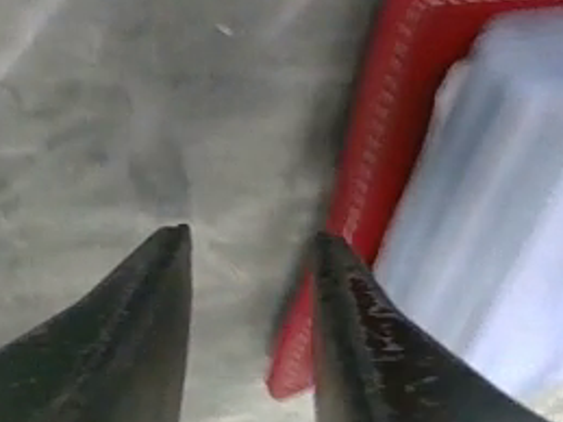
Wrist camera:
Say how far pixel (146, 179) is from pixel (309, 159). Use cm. 2.7 cm
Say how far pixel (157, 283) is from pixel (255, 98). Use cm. 3.9 cm
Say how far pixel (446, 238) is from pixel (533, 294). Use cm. 1.9 cm
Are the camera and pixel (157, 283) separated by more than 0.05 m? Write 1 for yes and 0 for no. 1
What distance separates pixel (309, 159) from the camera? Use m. 0.157 m
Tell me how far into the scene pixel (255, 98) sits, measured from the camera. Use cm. 14.2 cm
